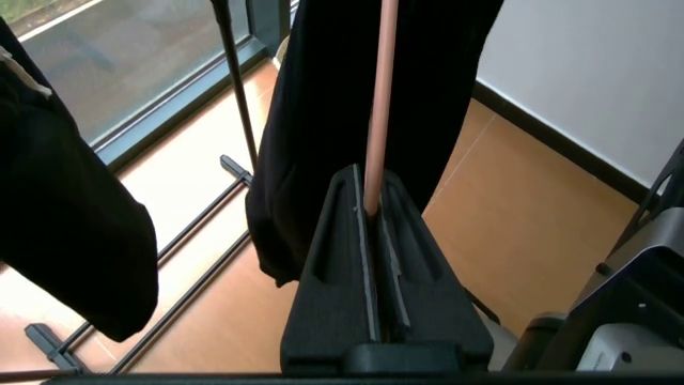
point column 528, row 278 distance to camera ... 122.7 centimeters
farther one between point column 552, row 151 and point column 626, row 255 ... point column 552, row 151
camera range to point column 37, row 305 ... 103.9 centimeters
